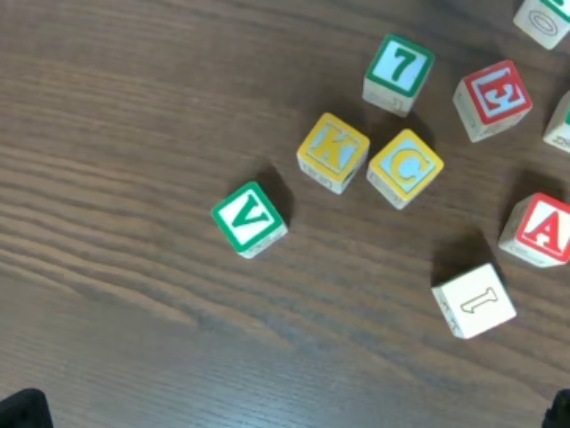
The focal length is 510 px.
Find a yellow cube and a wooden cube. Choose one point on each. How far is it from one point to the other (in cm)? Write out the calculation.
Yellow cube: pixel (406, 166), depth ≈ 27.3 cm
Wooden cube: pixel (494, 101), depth ≈ 27.3 cm
Gap in the image plane ≈ 6.0 cm
Depth gap = 27.3 − 27.3 = 0.0 cm
Distance = √(gap in the image plane² + depth gap²) = √(6.0² + 0.0²) = 6.0 cm
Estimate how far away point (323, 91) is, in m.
0.314
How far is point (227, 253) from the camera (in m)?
0.306
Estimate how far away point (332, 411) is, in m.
0.290
